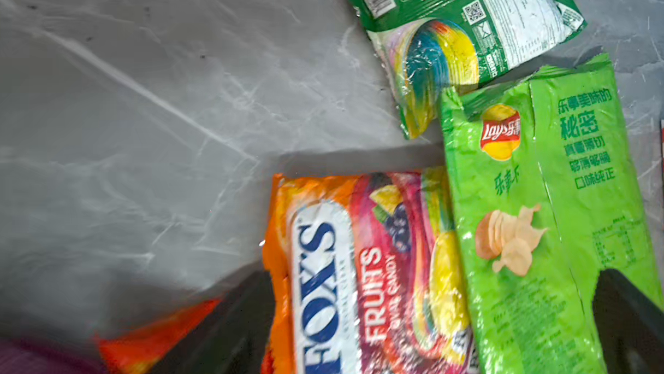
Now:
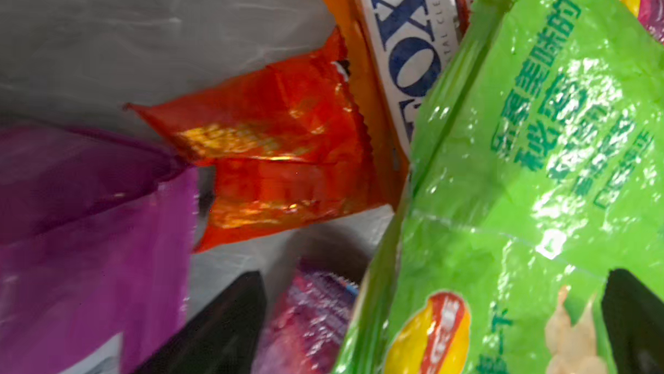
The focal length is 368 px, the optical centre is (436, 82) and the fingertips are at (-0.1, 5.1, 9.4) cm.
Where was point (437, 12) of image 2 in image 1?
[342, 281]
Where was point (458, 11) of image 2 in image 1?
[356, 282]
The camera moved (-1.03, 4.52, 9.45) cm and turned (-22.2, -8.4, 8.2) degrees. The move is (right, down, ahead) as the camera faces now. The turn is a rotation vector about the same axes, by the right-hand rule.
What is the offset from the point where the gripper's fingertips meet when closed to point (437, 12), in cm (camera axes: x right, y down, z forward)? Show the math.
Match in image 1: (342, 281)
Lens distortion: small, but non-square pixels can throw off triangulation
Depth by eye ~ 13.3 cm
Right of the camera ~ 0.1 cm
Down from the camera ~ -2.3 cm
From the fingertips = (right, down, depth) - fingertips = (0.1, -2.3, 13.3) - (-0.1, 5.1, 9.4) = (0.2, -7.4, 3.9) cm
Would the fingertips close on that exact spot? no
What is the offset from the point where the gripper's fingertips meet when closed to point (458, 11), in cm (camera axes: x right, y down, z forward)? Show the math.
Match in image 1: (356, 282)
Lens distortion: small, but non-square pixels can throw off triangulation
Depth by eye ~ 13.3 cm
Right of the camera ~ 0.8 cm
Down from the camera ~ -2.4 cm
From the fingertips = (right, down, depth) - fingertips = (0.8, -2.4, 13.3) - (-0.1, 5.1, 9.4) = (0.9, -7.5, 3.9) cm
Would the fingertips close on that exact spot? no
